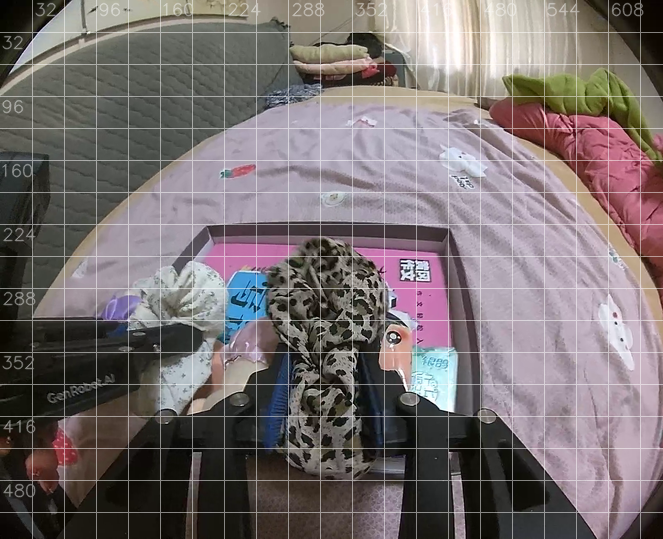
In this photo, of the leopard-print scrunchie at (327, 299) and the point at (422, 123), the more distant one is the point at (422, 123).
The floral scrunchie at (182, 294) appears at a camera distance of 0.14 metres.
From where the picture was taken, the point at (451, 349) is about 0.16 metres away.
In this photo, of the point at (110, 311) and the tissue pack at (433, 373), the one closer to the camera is the tissue pack at (433, 373).
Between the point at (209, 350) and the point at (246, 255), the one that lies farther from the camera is the point at (246, 255).
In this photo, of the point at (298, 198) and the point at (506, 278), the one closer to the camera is the point at (506, 278).
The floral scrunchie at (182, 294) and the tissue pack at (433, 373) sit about 0.16 metres from each other.
